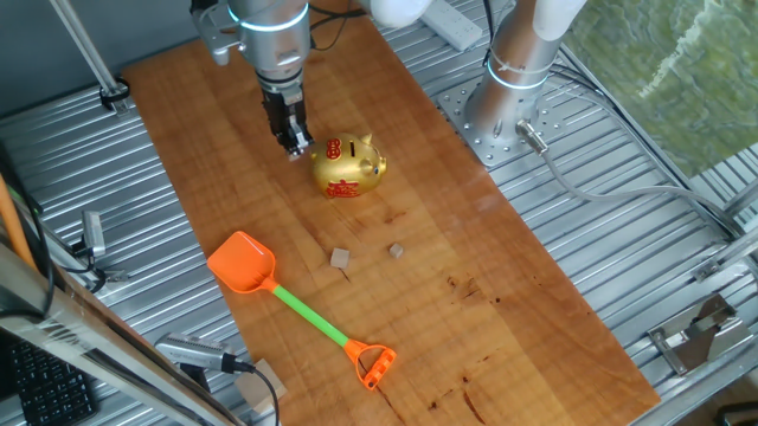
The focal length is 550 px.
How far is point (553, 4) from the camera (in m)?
0.88
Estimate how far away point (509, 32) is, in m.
1.00
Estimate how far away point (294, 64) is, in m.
0.74
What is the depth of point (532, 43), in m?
0.98
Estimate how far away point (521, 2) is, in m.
0.93
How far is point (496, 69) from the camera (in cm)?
107.6
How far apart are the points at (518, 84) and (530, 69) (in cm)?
4.5
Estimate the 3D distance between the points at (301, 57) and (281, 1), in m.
0.10
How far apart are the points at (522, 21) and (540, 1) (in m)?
0.07
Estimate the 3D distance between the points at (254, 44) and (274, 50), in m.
0.03
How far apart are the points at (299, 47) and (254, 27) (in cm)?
6.5
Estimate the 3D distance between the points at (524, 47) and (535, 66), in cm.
5.4
